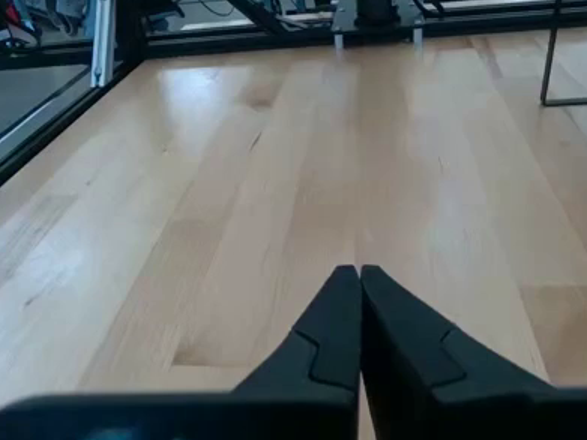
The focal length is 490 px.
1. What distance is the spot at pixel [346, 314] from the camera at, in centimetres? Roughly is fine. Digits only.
8
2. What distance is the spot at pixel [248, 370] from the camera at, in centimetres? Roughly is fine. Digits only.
25
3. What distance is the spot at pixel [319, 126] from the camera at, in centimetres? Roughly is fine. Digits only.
47
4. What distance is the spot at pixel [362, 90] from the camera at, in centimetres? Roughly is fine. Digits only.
53
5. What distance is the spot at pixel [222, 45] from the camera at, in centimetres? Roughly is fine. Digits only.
71
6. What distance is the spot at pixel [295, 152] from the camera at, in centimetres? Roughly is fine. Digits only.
44
